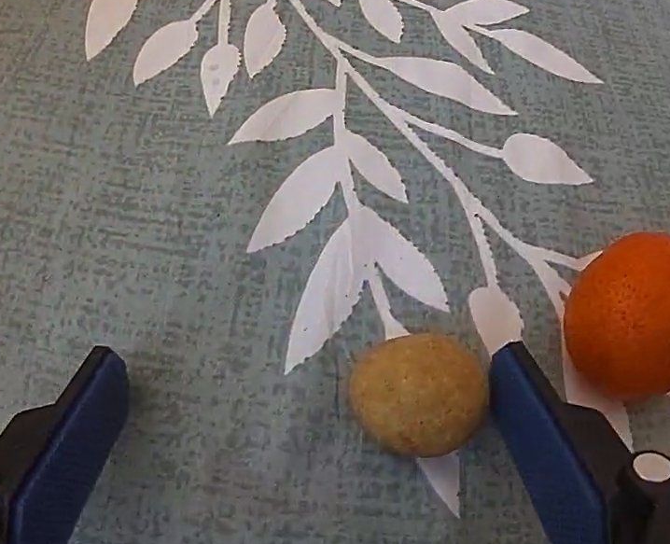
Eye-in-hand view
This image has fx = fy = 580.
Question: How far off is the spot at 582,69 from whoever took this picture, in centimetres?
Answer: 18.2 cm

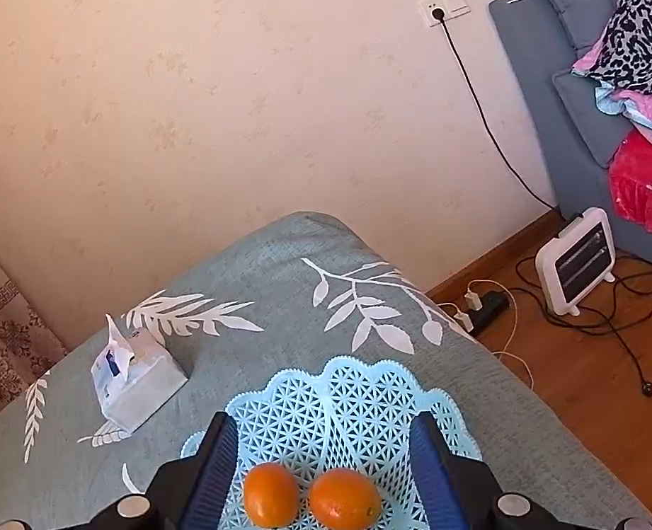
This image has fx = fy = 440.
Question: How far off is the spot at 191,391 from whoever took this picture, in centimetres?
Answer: 40.9 cm

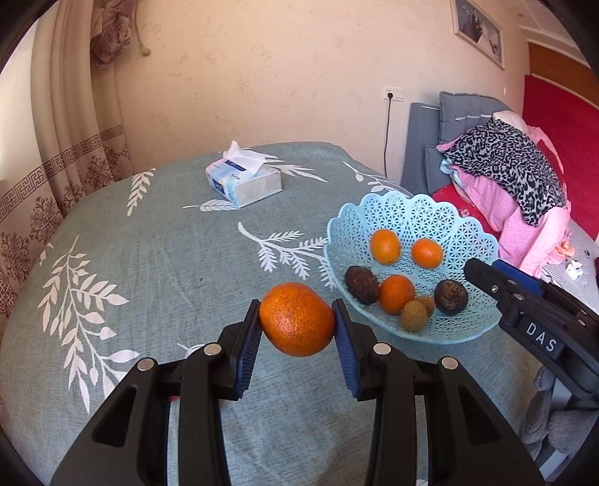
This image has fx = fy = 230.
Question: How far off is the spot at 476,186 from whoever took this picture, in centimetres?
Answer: 99.2 cm

